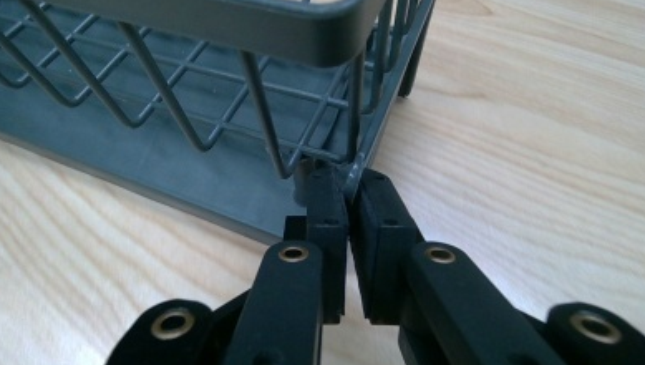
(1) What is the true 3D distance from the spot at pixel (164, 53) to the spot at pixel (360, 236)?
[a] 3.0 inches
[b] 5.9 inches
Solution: b
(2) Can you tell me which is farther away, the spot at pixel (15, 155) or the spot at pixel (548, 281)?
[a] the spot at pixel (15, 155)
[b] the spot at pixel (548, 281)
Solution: a
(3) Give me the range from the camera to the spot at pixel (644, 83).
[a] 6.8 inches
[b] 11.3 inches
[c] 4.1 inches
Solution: a
